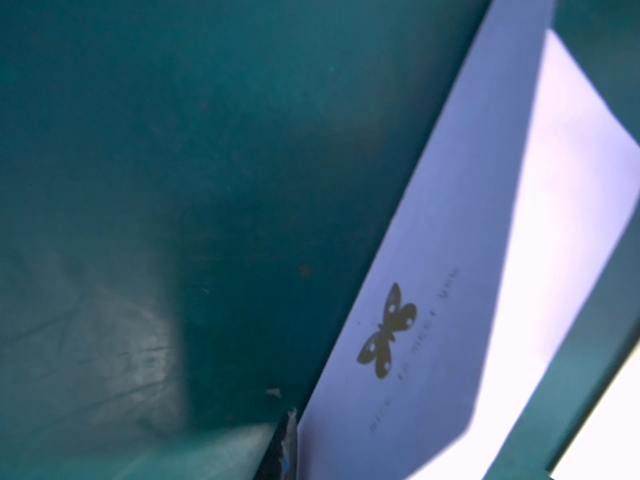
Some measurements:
The 3D distance between point (627, 296) and point (547, 405) comes to 7 centimeters.
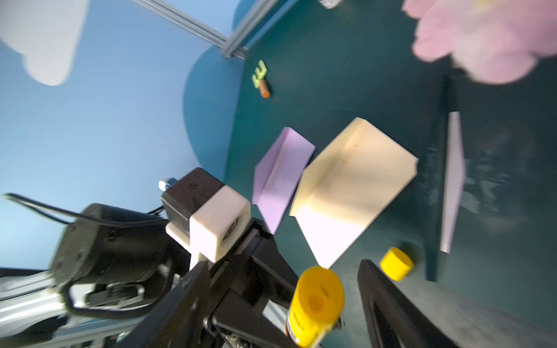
The 3D distance between the cream envelope at (352, 186) and point (152, 219) comes to 27 centimeters.
